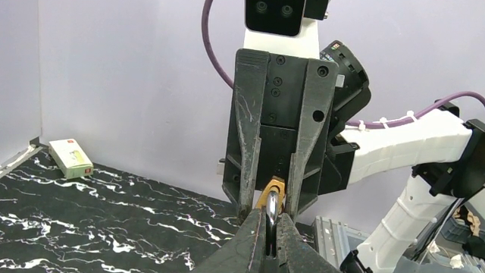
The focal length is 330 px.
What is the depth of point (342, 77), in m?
0.288
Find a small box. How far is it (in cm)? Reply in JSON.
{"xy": [66, 152], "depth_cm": 75.1}
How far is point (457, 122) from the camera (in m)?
0.443
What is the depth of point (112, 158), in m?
0.843
